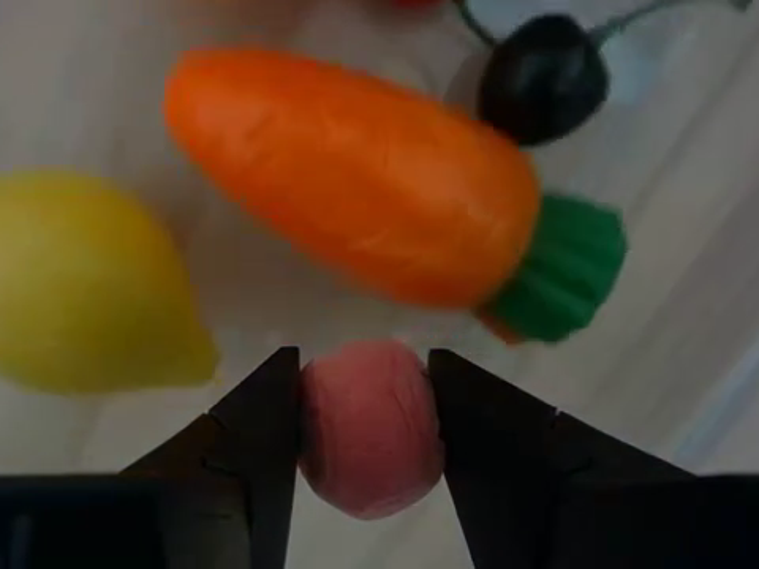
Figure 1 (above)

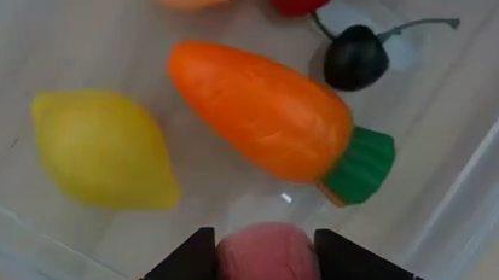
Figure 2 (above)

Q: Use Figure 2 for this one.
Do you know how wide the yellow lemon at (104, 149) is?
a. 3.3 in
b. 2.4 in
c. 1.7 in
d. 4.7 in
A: c.
